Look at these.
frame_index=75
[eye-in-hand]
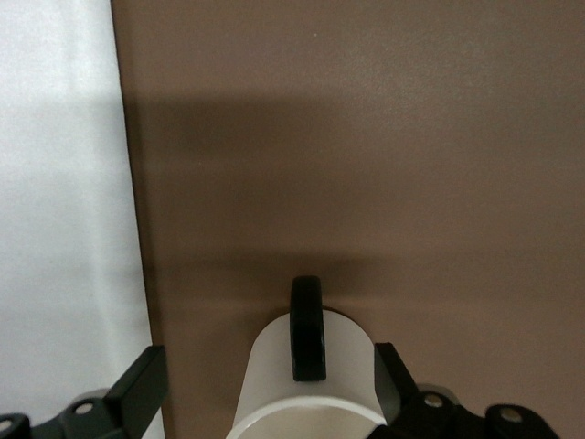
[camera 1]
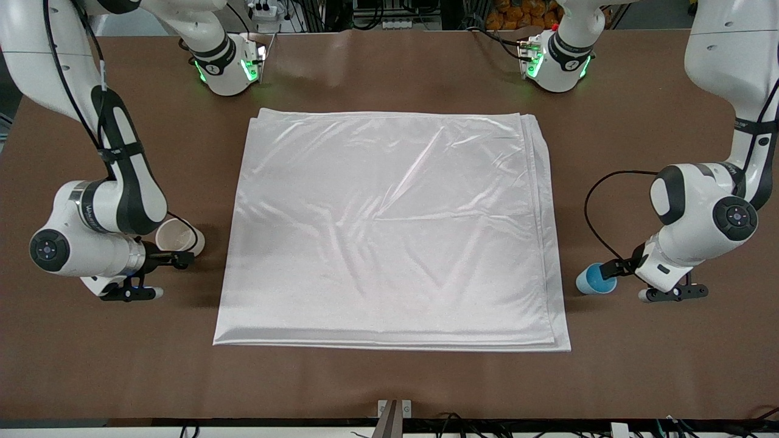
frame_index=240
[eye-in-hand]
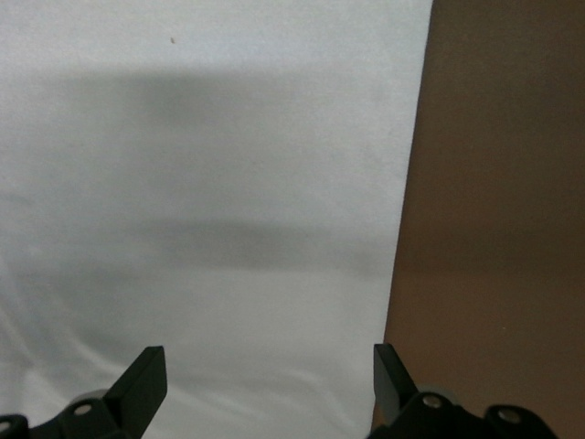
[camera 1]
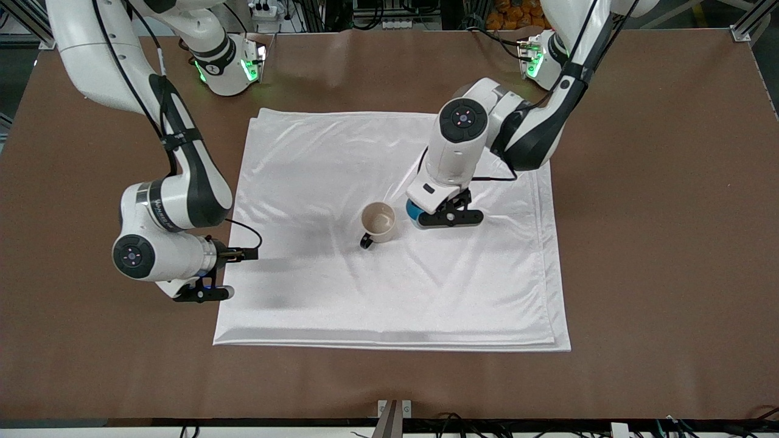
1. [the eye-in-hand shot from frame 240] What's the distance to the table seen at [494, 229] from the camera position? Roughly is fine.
~24 cm
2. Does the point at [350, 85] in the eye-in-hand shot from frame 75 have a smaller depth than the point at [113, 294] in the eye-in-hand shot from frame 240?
yep
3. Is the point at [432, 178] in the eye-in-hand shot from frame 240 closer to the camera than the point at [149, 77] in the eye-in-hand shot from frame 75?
nope
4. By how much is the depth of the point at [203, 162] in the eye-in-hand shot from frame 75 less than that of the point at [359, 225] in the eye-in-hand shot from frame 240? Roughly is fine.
3 cm
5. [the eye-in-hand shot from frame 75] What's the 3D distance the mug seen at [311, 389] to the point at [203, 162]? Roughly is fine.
~14 cm
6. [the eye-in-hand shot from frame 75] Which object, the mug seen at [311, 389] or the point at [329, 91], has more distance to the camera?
the point at [329, 91]
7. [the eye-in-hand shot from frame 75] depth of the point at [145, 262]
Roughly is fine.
~23 cm
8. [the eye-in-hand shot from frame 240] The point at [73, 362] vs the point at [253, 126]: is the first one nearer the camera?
nope
